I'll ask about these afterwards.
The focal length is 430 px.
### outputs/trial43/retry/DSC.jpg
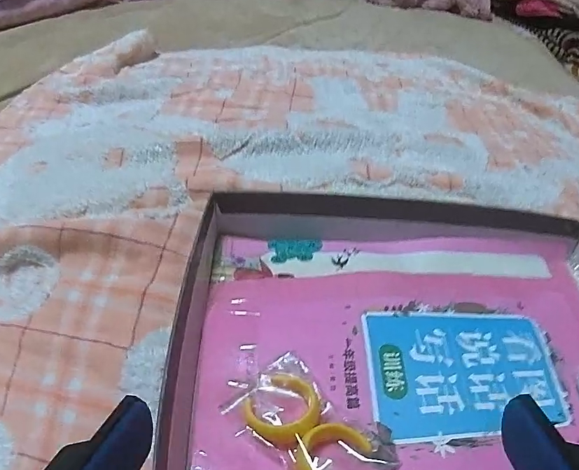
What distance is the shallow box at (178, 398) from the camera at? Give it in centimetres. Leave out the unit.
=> 18.9
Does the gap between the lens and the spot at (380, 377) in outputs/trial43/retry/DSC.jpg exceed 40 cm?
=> no
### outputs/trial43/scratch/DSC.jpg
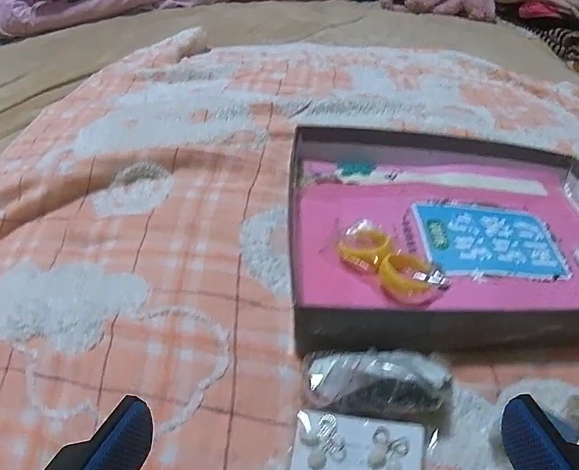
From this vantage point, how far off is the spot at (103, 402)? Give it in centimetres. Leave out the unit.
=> 21.1
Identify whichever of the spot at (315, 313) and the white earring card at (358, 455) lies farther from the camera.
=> spot at (315, 313)
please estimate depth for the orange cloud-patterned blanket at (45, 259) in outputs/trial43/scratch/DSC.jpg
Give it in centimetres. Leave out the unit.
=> 30.5
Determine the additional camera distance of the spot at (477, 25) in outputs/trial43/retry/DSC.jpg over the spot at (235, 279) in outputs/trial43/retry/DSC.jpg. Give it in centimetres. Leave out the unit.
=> 84.8
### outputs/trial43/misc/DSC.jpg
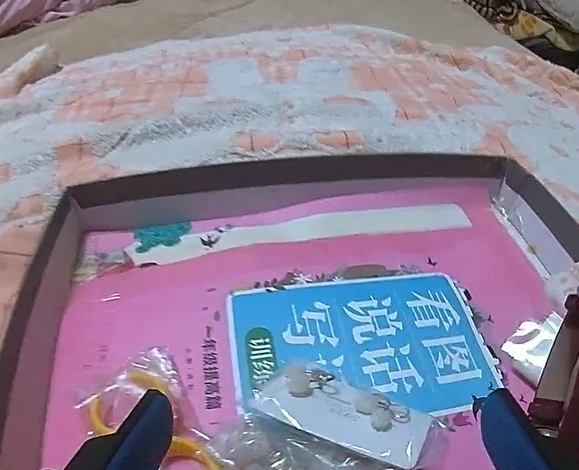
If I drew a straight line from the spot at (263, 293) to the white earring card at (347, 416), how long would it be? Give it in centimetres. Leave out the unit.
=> 8.8
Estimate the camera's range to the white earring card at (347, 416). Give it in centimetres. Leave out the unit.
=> 14.6
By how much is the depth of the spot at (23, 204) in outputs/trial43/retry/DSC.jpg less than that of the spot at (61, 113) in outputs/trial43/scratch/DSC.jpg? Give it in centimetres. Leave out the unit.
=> 20.1
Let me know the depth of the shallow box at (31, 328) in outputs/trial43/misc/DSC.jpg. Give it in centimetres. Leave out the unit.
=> 17.8
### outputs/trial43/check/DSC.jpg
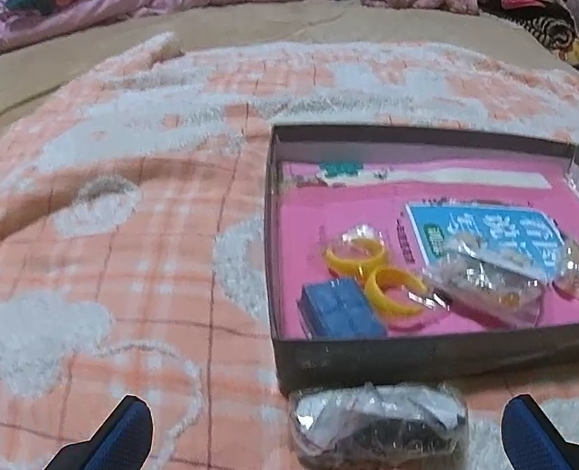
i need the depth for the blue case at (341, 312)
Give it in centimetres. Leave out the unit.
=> 20.1
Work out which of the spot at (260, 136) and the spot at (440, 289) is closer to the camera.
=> spot at (440, 289)
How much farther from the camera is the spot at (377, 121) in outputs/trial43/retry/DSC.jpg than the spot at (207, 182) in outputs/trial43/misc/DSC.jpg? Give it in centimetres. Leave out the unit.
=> 21.6
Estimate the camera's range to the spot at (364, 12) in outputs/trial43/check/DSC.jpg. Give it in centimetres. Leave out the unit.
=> 114.8
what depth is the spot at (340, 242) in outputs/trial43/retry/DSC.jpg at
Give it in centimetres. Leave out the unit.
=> 30.9
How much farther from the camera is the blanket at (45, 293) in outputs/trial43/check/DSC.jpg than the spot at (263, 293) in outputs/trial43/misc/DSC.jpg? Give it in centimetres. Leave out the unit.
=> 3.7
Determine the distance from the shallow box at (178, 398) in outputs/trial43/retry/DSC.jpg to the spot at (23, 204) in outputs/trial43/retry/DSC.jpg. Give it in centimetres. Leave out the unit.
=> 26.0
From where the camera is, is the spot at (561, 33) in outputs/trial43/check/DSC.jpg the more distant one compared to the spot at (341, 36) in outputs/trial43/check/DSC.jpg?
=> yes
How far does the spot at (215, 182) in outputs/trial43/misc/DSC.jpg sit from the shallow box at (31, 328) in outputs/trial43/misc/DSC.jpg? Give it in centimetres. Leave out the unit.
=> 14.0
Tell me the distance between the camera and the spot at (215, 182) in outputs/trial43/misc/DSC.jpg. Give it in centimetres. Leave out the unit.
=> 26.5
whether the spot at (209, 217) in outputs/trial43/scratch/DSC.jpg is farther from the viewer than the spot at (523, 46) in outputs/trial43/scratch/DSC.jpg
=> no
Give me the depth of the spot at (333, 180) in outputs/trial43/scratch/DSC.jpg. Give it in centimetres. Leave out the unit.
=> 38.4
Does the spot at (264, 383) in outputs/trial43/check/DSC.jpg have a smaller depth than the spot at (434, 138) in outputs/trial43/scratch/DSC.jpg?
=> yes
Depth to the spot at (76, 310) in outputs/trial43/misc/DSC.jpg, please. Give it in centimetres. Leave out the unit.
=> 21.4
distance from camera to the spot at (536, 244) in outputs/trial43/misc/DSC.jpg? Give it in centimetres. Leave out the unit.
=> 25.4
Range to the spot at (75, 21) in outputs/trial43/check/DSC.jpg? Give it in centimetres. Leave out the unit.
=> 118.4
